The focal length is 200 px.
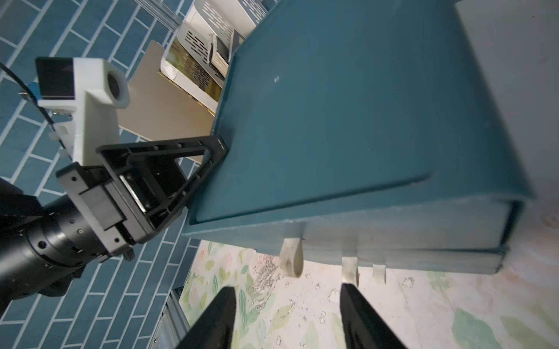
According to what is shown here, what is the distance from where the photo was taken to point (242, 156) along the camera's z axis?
142 mm

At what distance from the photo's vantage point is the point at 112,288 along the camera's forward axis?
0.56 meters

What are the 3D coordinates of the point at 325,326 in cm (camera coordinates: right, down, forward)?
(6.1, 19.3, 27.9)

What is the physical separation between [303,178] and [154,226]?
0.381 ft

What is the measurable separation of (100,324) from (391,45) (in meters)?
0.84

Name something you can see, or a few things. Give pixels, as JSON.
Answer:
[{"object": "drawer fronts", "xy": [394, 225]}]

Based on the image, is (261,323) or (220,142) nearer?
(220,142)

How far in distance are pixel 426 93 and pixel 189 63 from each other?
20.00 inches

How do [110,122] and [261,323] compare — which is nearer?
[110,122]

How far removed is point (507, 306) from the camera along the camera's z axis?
0.18 m

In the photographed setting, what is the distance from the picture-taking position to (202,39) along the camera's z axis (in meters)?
0.51

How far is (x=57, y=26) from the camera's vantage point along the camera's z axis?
1.481ft

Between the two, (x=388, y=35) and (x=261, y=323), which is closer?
(x=388, y=35)

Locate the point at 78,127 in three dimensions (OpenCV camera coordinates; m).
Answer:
(-0.156, -0.038, 0.150)

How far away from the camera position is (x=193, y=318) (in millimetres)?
511

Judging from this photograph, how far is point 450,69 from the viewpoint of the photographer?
0.06 m

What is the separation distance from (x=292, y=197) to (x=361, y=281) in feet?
0.77

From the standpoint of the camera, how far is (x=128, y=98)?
0.19 metres
